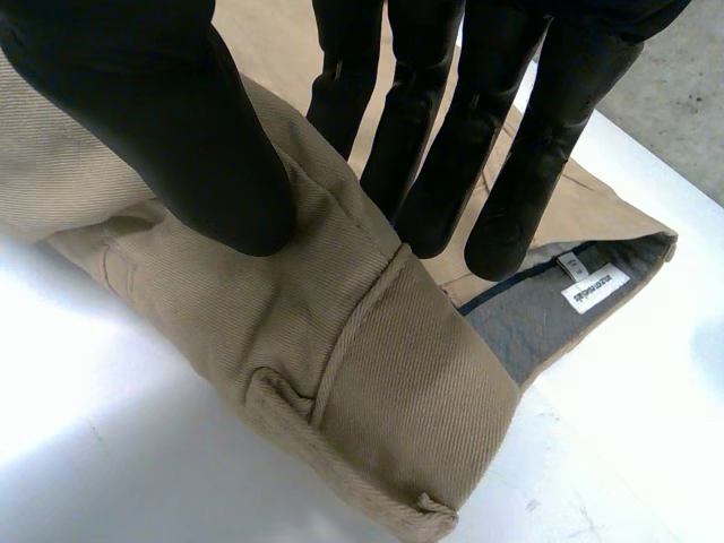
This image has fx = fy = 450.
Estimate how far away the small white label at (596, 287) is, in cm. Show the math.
Actual span ≈ 1.6 cm
Opposite edges: (589, 276), (604, 299)
Span in the image = √((604 − 589)² + (299 − 276)²) = 27 px
Depth = focal length × actual span / span in the image = 450 × 1.6 / 27 = 26.7 cm
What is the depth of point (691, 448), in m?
0.224
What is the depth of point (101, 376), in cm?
14.0
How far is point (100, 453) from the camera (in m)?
0.127
